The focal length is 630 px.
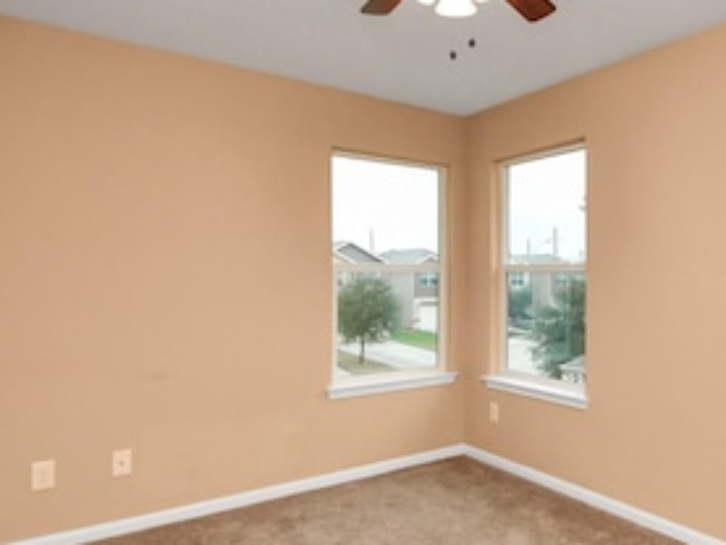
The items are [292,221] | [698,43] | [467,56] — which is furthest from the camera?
[292,221]

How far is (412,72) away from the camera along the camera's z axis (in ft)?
11.8

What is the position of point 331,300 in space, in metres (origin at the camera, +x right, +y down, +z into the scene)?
(-0.13, 0.17, 4.01)

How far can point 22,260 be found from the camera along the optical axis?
330 cm

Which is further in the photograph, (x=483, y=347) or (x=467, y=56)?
(x=483, y=347)

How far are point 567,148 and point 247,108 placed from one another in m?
1.83

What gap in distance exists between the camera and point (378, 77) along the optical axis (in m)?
3.73

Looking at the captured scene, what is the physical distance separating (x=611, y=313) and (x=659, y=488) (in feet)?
3.09

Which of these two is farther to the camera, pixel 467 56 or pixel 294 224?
pixel 294 224

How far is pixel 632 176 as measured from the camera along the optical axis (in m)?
3.09

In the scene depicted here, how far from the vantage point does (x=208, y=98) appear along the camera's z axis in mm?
3664

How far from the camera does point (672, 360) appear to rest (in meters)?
2.87

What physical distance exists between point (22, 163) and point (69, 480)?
58.5 inches

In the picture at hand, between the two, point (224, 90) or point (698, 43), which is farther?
point (224, 90)

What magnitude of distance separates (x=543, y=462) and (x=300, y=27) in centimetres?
275

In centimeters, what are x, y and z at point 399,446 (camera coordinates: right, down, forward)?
(29, 115, 419)

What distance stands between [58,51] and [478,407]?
3.08m

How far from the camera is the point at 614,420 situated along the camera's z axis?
10.5 ft

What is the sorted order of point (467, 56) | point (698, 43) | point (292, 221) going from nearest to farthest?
1. point (698, 43)
2. point (467, 56)
3. point (292, 221)

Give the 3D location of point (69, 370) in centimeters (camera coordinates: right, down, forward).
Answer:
(-130, 47, 339)

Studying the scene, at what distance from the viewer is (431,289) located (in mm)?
4438

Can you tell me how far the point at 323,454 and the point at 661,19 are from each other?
302cm

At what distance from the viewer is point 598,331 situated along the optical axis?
3326 millimetres
